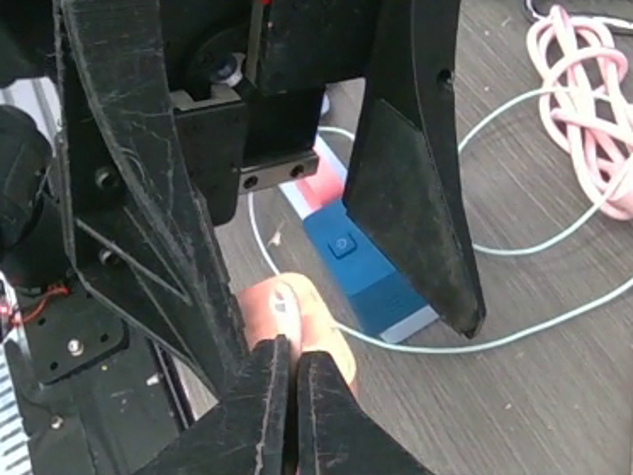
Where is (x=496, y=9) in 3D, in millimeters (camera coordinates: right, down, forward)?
(140, -177, 582)

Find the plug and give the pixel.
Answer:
[299,321]

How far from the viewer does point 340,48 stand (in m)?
0.236

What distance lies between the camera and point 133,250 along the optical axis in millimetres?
214

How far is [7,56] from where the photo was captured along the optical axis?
0.290 metres

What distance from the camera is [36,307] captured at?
0.532 m

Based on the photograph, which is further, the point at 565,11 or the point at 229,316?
the point at 565,11

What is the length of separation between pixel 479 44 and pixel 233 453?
1.728 ft

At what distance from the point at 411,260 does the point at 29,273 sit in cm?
35.1

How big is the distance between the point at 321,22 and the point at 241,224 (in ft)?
1.054

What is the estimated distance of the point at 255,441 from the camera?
0.091 metres

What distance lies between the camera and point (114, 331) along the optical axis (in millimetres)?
506

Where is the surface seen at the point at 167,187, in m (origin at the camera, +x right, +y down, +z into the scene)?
(-0.039, -0.013, 0.191)

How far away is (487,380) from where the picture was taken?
1.406 feet

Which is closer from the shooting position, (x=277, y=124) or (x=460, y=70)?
(x=277, y=124)

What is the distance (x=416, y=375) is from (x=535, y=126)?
0.199m

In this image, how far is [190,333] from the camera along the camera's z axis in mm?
206
